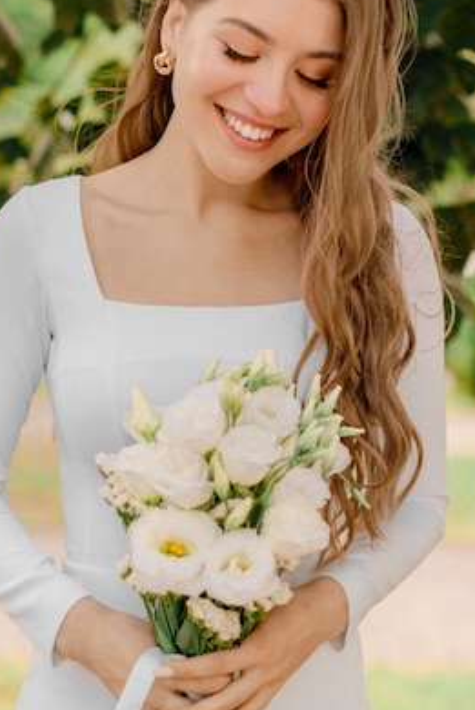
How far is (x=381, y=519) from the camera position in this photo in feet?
7.37

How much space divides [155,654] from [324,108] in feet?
2.64

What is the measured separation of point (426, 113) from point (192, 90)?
4.81ft

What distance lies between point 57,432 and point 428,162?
62.3 inches

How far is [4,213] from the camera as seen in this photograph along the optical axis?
2247 millimetres

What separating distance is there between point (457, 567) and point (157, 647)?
30.4ft

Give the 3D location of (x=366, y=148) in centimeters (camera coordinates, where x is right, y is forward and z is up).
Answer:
(19, 222, 31)

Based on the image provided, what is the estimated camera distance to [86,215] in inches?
90.6

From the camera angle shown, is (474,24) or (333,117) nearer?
(333,117)

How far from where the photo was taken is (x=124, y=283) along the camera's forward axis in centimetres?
224

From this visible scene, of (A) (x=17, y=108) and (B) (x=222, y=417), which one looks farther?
(A) (x=17, y=108)

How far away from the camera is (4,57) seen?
398cm

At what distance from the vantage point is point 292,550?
180 centimetres

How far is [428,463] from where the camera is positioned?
2.30 metres

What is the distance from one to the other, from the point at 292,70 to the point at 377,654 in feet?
22.6

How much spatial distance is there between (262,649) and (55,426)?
0.50 m

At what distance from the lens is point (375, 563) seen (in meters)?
2.21

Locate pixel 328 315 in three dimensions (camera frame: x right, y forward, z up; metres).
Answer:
(0.13, 2.19, 0.06)

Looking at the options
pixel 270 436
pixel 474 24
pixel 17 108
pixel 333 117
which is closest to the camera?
pixel 270 436

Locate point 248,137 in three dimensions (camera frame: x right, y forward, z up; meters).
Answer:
(0.02, 2.13, 0.31)

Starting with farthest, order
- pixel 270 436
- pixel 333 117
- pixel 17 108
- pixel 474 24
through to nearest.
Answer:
pixel 17 108 > pixel 474 24 > pixel 333 117 > pixel 270 436

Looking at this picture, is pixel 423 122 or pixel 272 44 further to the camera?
pixel 423 122

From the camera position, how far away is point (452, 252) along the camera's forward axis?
3.53 metres
